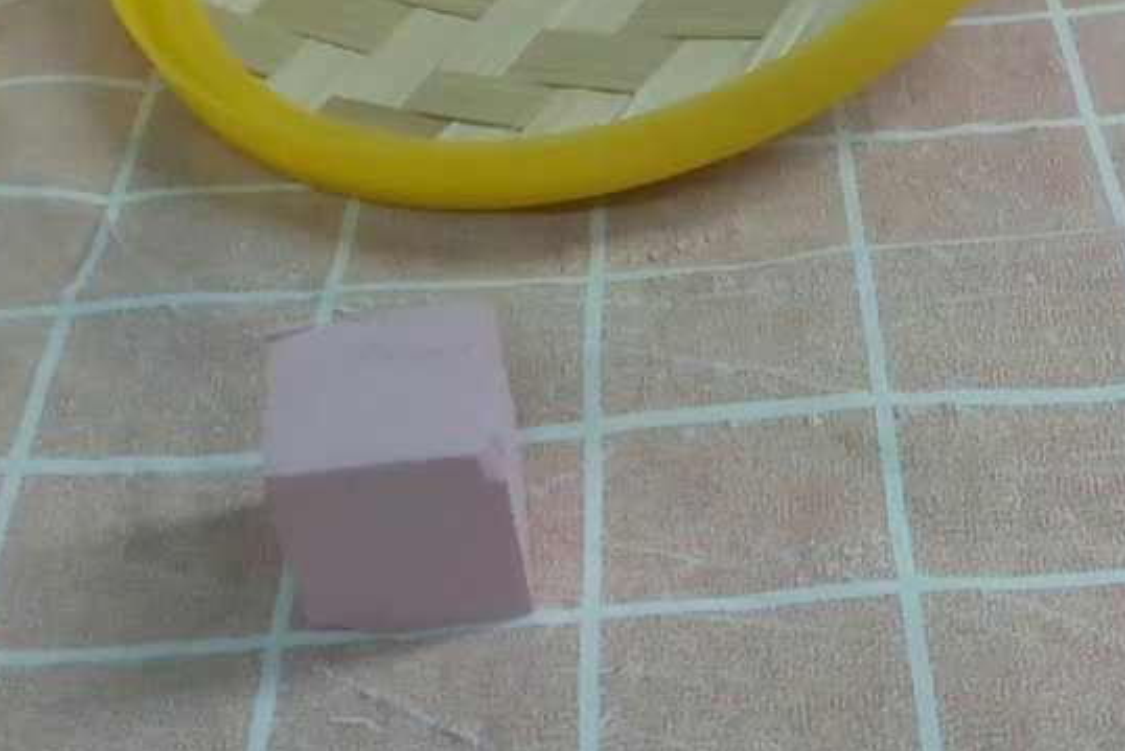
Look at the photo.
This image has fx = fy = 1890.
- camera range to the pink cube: 26.6 cm
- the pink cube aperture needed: 3.6 cm
